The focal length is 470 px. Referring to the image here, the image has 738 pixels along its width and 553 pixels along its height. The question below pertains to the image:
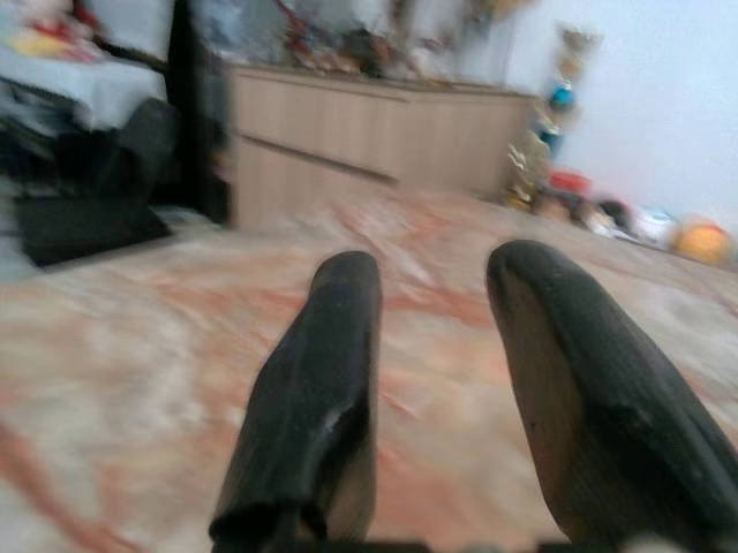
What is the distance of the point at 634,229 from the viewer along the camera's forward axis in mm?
1031

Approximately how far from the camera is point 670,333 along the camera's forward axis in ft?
1.54

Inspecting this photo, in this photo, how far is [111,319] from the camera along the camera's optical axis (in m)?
0.38

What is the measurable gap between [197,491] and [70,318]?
0.21 meters

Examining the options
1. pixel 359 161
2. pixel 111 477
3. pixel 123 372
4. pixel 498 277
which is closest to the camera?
pixel 498 277

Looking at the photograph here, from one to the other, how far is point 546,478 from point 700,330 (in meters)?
0.52

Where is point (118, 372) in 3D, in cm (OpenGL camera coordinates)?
(-17.7, -6.9, -32.4)

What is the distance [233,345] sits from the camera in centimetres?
36.2

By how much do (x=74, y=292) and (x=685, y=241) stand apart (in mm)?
1086

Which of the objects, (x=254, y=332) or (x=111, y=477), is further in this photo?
(x=254, y=332)

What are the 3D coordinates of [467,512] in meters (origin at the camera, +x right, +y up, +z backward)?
(0.052, -0.126, -0.243)

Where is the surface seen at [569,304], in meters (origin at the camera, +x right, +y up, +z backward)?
(0.030, -0.005, -0.071)

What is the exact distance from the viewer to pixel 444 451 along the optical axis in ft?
0.92

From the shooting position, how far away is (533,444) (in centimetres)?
8.5

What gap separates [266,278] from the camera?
0.47 m

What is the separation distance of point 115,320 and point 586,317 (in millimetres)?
394

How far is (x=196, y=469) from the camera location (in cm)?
26.1

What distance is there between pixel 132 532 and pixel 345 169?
32.58 inches

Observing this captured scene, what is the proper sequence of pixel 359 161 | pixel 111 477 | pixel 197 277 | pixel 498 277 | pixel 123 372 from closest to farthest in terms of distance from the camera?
pixel 498 277, pixel 111 477, pixel 123 372, pixel 197 277, pixel 359 161

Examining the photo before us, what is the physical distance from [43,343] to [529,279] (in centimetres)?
38.2

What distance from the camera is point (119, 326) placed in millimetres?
370

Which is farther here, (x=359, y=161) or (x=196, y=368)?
(x=359, y=161)

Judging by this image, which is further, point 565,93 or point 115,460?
point 565,93
